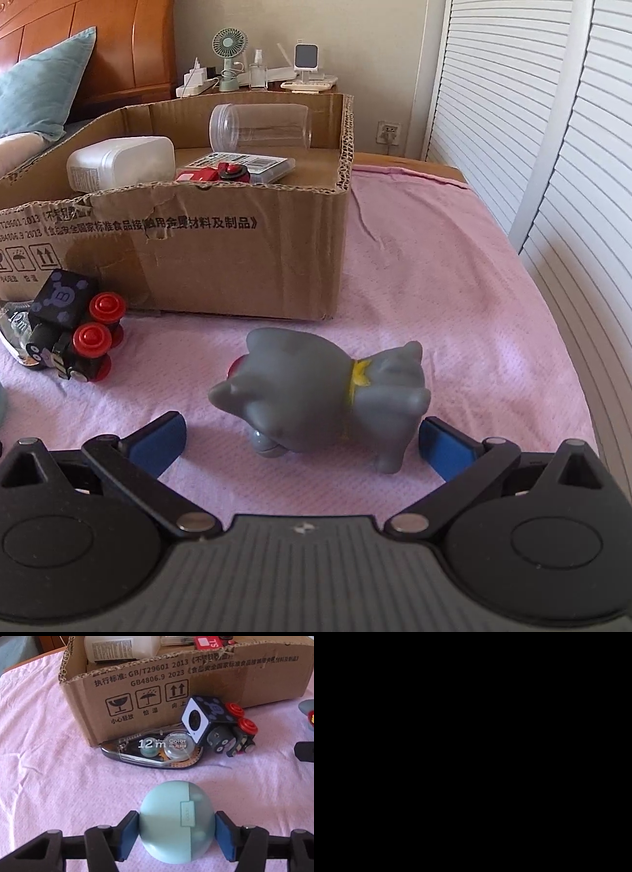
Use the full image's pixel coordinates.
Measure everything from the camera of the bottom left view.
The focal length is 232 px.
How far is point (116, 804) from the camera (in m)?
0.175
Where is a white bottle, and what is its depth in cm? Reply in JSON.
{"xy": [121, 640], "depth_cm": 23.1}
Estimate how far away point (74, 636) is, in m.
0.210
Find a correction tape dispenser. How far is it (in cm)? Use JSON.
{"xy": [155, 751], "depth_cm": 19.2}
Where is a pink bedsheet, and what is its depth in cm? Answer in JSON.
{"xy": [24, 745], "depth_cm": 21.1}
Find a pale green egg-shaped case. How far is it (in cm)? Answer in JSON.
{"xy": [177, 822], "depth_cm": 13.7}
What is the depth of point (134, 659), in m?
0.257
